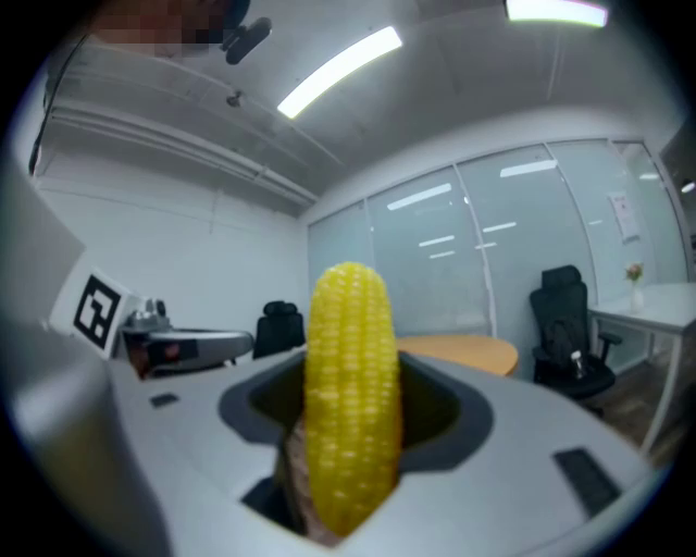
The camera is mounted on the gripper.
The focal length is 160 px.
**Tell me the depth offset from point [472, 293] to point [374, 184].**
Just about 2.3 ft.

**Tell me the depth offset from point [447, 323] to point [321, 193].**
Just about 3.9 ft.

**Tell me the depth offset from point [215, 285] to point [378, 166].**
Just about 1.1 ft.

